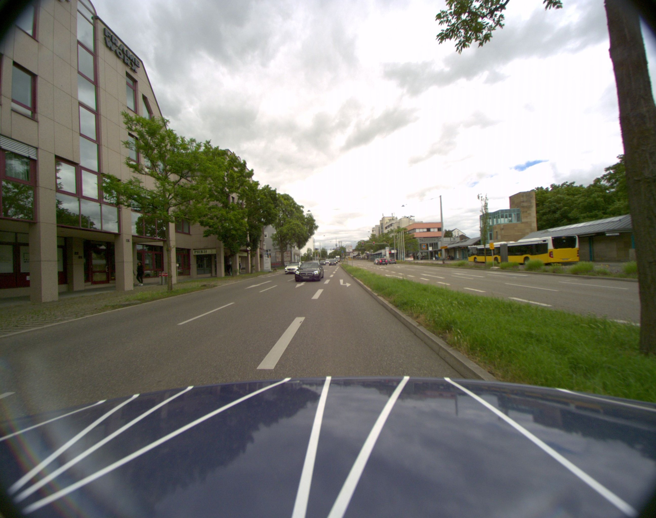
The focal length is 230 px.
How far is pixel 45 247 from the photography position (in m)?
10.2

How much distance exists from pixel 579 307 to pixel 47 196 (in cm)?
2100

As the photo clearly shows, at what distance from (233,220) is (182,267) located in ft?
31.3

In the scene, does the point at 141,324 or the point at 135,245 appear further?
the point at 135,245

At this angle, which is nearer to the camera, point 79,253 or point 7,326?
point 7,326

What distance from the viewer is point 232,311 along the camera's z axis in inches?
316

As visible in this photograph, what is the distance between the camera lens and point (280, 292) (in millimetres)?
12303

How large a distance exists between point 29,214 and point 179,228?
16.0 metres

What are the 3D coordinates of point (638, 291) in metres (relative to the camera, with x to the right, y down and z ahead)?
(3.63, 0.35, 2.70)

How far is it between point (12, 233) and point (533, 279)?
29.7m

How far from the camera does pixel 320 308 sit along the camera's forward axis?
8030 millimetres

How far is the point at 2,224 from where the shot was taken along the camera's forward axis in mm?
9396

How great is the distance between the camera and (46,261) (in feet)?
33.3

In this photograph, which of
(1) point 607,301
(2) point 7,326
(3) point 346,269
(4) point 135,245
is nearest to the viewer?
(2) point 7,326

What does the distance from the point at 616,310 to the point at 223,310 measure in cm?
1214

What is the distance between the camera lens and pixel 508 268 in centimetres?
2109

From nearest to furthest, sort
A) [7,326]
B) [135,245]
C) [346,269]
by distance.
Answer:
[7,326] < [135,245] < [346,269]

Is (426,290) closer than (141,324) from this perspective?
No

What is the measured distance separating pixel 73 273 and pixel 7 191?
21.1 feet

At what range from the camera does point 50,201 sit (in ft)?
34.1

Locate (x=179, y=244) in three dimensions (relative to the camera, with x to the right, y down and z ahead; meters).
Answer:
(-15.14, -1.68, 23.27)

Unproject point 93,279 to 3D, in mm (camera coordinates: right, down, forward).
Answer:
(-16105, 1186, 15708)

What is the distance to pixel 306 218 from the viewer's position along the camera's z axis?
45444mm
